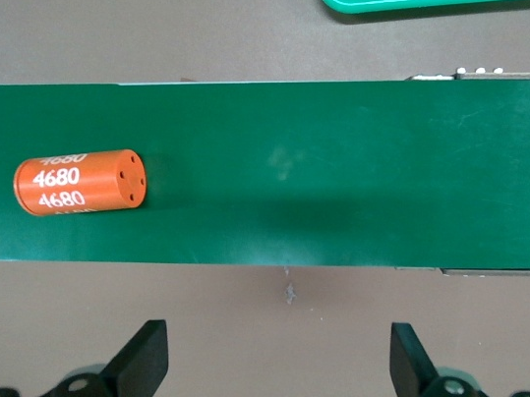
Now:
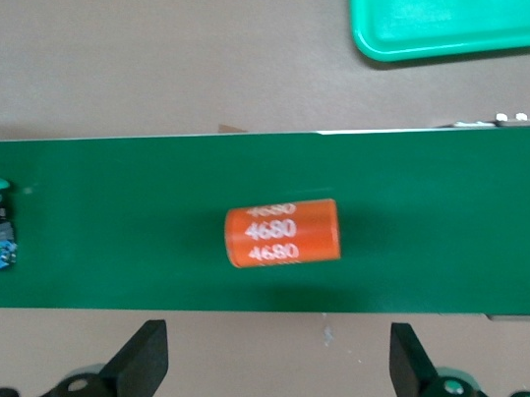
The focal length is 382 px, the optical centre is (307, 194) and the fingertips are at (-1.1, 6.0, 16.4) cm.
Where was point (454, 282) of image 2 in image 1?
[410, 236]
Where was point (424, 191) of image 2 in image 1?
[379, 143]
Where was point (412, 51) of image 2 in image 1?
[376, 3]
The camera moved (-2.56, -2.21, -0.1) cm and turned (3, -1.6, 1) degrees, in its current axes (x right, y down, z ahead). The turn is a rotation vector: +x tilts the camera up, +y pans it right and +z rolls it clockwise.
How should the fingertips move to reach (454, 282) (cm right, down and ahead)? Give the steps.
Match in image 1: (410, 236)
Lens distortion: small
Corrected for the turn = (410, 236) rotated by (-3, 1.6, -1) degrees = (423, 255)
Shift in x = 423 - 454 = -31 px
Pixels from centre = 423 - 307 = 116 px
Depth = (focal length * move right - pixels from centre * move ahead) / shift = (382 * (-2.56) - 116 * (-0.1)) / (-31) = (-977.92 - (-11.6)) / (-31) = -966.32 / (-31) = 31.2 cm
Right of the camera = (x - centre x) * depth / focal length = (454 - 307) * 31.2 / 382 = 12.0 cm
Down from the camera = (y - centre y) * depth / focal length = (282 - 194) * 31.2 / 382 = 7.2 cm
From the fingertips = (right, down, depth) - fingertips = (12.0, 7.2, 31.2) - (-1.1, 6.0, 16.4) = (13.1, 1.2, 14.8) cm
Between the fingers? no
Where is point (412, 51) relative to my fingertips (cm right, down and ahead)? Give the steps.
Match in image 1: (376, 3)
Lens distortion: small
Corrected for the turn = (376, 3) rotated by (-3, 1.6, -1) degrees = (382, 25)
Shift in x = 382 - 412 = -30 px
Pixels from centre = 382 - 307 = 75 px
Depth = (focal length * move right - pixels from centre * move ahead) / shift = (382 * (-2.56) - 75 * (-0.1)) / (-30) = (-977.92 - (-7.5)) / (-30) = -970.42 / (-30) = 32.3 cm
Right of the camera: about 9.0 cm
Down from the camera: about -12.2 cm
From the fingertips = (right, down, depth) - fingertips = (9.0, -12.2, 32.3) - (-1.1, 6.0, 16.4) = (10.1, -18.2, 15.9) cm
Between the fingers? no
